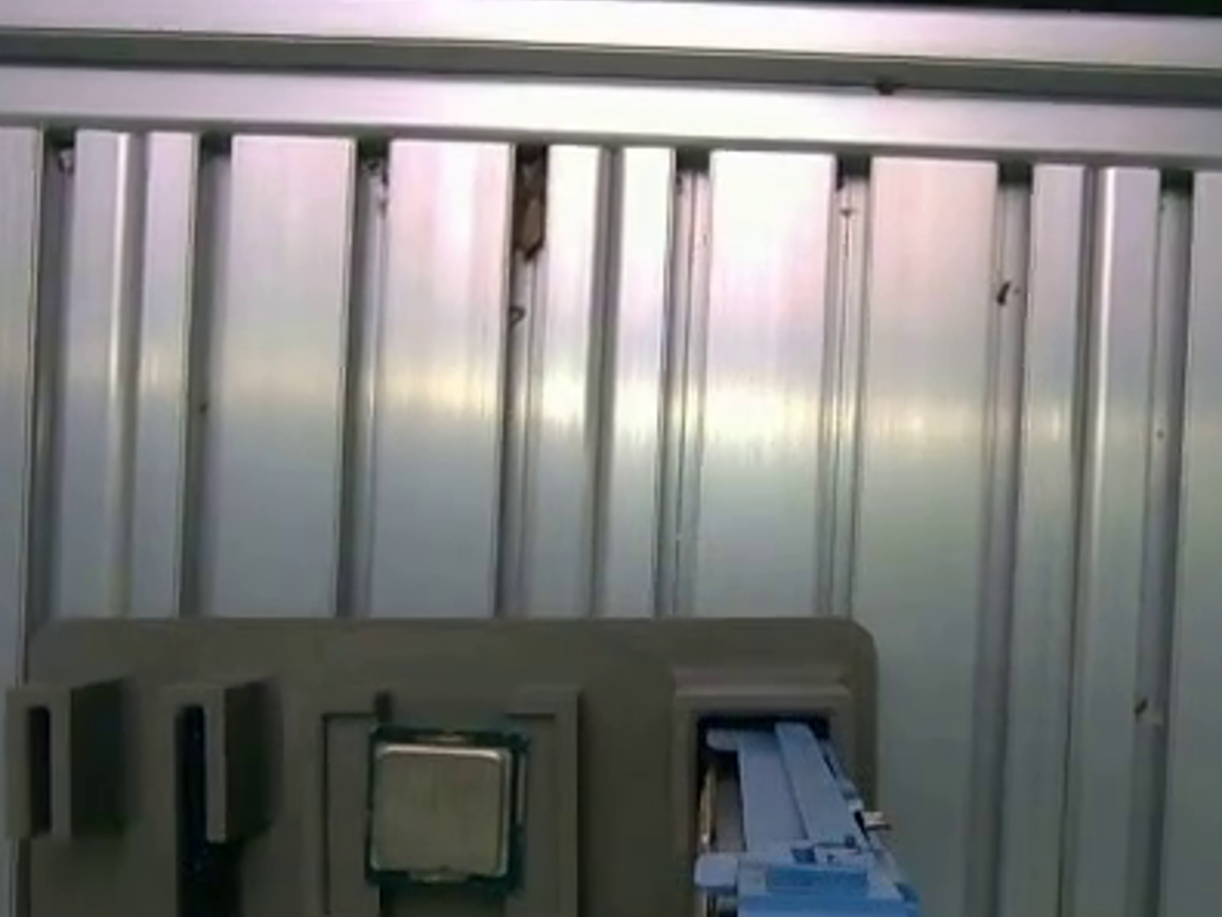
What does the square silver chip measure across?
0.034 meters

